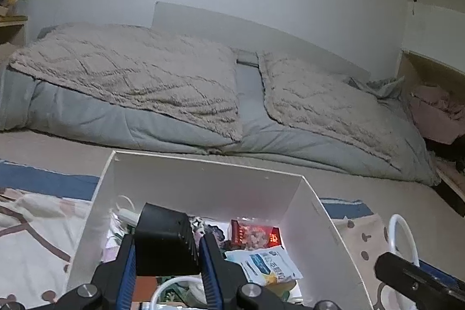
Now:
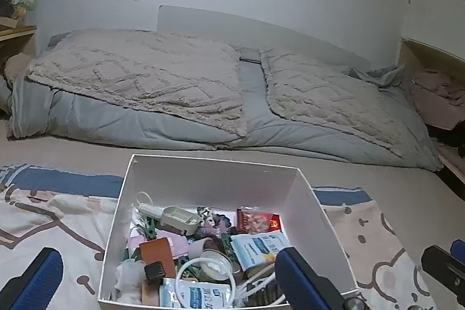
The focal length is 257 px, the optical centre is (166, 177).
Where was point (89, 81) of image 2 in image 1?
[75, 73]
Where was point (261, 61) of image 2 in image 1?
[259, 64]
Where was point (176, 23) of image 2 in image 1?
[172, 21]
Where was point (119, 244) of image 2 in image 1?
[92, 255]
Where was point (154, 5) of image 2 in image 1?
[150, 1]
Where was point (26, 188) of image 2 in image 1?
out of view
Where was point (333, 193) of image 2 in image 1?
[334, 205]
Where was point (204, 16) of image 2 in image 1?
[202, 15]
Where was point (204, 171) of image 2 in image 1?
[196, 174]
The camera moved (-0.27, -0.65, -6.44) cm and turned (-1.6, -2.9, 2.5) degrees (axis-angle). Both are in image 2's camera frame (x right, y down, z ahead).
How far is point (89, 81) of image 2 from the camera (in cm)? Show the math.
Match in image 1: (75, 73)
Lens distortion: too large to triangulate
Estimated depth ≈ 68.5 cm
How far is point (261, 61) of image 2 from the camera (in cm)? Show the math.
Match in image 1: (259, 64)
Lens distortion: too large to triangulate
Estimated depth ≈ 93.9 cm
